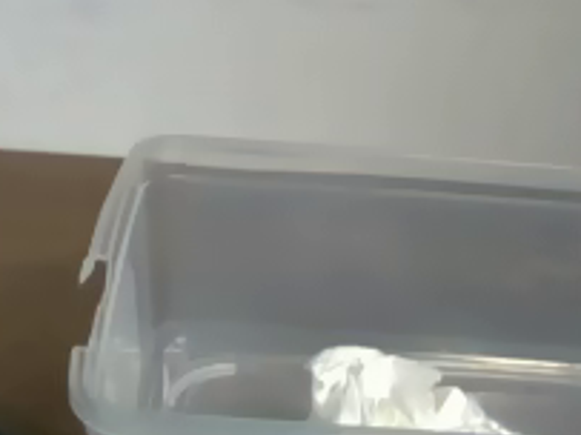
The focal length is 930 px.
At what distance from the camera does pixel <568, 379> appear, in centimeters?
42.7 centimetres
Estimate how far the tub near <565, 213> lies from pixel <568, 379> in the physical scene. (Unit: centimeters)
8.2 centimetres
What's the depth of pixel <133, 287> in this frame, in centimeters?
31.8 centimetres
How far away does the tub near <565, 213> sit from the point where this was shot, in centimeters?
40.0 centimetres
